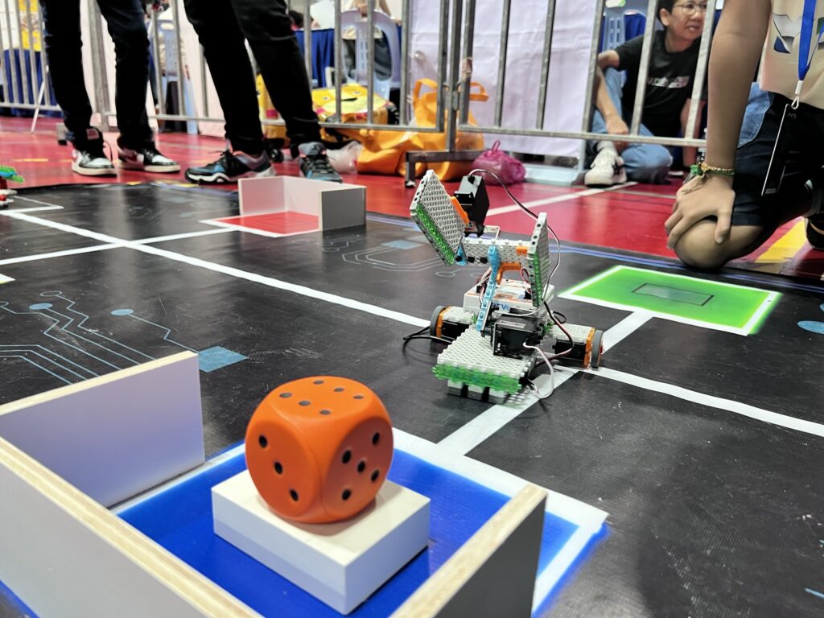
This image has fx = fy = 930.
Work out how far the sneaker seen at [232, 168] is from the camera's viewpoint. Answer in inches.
It's 103.6 in away.
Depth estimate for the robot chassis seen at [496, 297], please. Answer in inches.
Somewhere near 42.8 in.
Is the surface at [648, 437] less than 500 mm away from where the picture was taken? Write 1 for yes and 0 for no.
0
